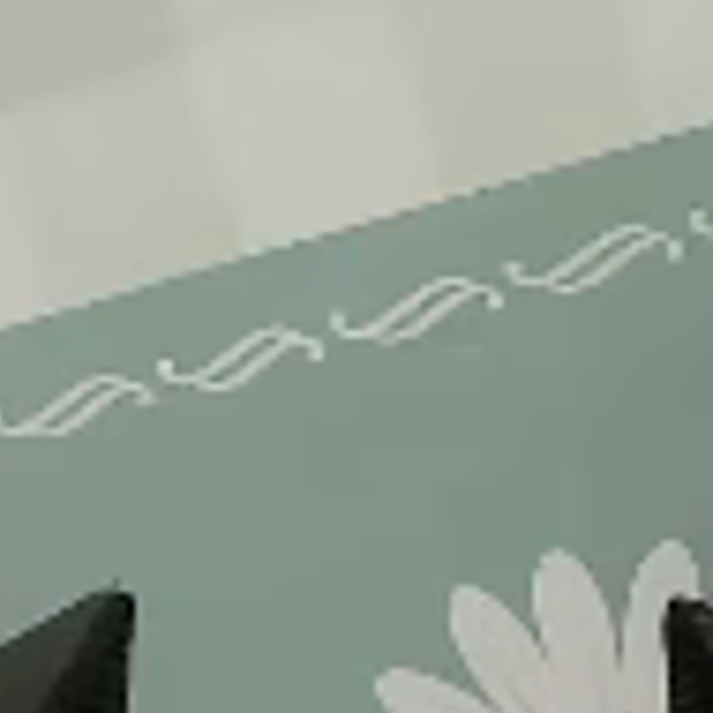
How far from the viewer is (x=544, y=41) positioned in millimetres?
330

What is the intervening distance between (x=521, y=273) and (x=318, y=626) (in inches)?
3.18

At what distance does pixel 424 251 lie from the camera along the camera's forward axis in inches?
13.37

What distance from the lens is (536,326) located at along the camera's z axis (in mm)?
340

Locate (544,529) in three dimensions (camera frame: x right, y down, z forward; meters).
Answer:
(0.036, 0.033, 0.347)

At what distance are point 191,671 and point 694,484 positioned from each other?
0.348 feet

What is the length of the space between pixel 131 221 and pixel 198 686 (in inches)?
3.69

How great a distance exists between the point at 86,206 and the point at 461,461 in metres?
0.086

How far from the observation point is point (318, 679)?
0.358 meters

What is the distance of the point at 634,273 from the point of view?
337 millimetres

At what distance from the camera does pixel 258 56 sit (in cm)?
33.5

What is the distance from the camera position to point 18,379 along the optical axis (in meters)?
0.352

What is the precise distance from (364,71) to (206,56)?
0.097 ft

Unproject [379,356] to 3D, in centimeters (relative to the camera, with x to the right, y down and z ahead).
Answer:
(0.4, 0.0, 34.4)

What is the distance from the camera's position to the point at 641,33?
12.91 inches

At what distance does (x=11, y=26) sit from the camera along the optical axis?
33.9 cm

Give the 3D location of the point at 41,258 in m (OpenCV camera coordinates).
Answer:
(-0.060, -0.019, 0.347)

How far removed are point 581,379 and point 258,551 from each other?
0.235 feet
